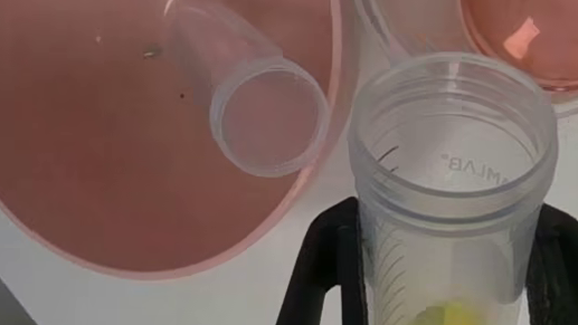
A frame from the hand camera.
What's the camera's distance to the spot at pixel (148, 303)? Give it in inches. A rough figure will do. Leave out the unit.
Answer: 13
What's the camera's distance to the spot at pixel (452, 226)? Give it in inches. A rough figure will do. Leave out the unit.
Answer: 4
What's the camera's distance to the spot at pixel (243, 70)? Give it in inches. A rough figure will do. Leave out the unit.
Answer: 8
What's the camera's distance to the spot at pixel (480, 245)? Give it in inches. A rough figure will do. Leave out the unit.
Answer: 4
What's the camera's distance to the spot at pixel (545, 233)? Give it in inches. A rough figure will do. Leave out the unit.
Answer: 4
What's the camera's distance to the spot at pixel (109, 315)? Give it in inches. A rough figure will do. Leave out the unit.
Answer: 14
